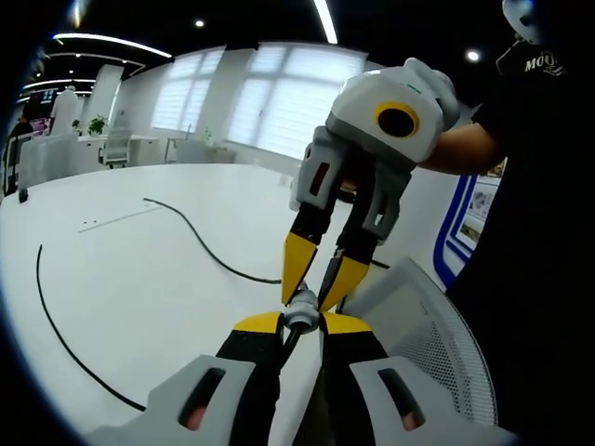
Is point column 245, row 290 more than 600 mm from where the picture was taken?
No.

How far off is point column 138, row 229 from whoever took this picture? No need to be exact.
Looks like 369 mm.

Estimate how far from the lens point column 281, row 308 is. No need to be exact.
Depth: 330 mm.

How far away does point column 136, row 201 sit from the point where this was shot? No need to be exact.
Looks like 480 mm.

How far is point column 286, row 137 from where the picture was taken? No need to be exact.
Approximately 2429 mm.

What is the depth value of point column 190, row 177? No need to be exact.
It's roughly 927 mm from the lens.

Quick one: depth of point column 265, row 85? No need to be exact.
Around 2312 mm.

